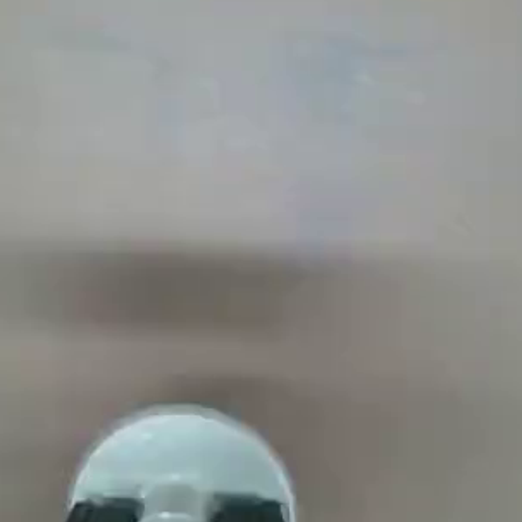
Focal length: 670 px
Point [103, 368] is 0.000 m above the table.
